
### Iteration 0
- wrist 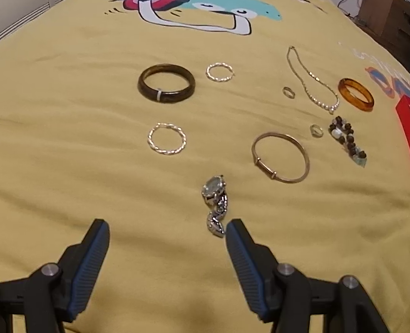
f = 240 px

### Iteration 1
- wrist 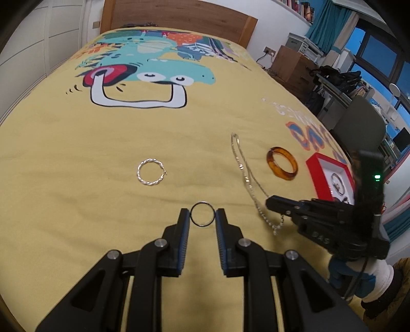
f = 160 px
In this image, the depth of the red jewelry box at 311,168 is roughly 0.303 metres.
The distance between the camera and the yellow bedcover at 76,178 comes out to 0.170 metres.
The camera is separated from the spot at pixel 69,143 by 0.196 metres.
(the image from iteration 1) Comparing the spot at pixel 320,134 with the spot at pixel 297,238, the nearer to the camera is the spot at pixel 297,238.
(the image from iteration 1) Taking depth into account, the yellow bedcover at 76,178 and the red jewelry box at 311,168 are 0.451 metres apart.
